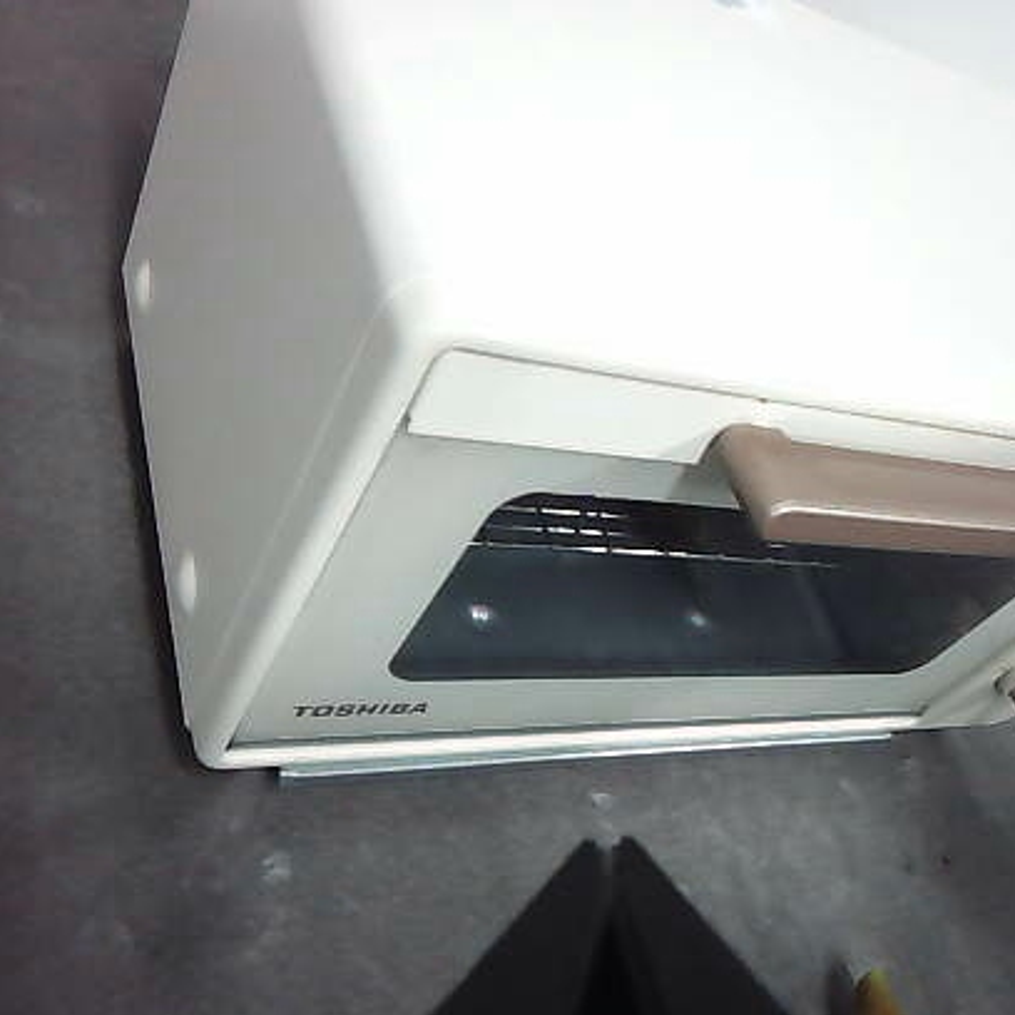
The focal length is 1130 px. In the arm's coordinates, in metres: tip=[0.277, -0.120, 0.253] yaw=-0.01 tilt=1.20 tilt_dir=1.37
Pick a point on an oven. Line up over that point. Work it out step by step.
Oven: pixel (618, 302)
Where the gripper would land: below the image
Gap right in the image ≈ 0.007 m
Gap up in the image ≈ 0.147 m
Image right, in the arm's axes = (cos(yaw), sin(yaw)) = (cos(-0.01), sin(-0.01)) = (1.000, -0.010)
Image up, in the arm's axes = (-sin(yaw), cos(yaw)) = (0.010, 1.000)
Move = gap right × image right + gap up × image up = 0.007 × (1.000, -0.010) + 0.147 × (0.010, 1.000) = (0.008, 0.147) m
Target = tip + move = (0.277, -0.120) + (0.008, 0.147) = (0.285, 0.027) m
Length of the move = √(0.008² + 0.147²) = 0.147 m
Lined up to begin with (within 0.02 m)? 0.147 ≥ 0.02, so no
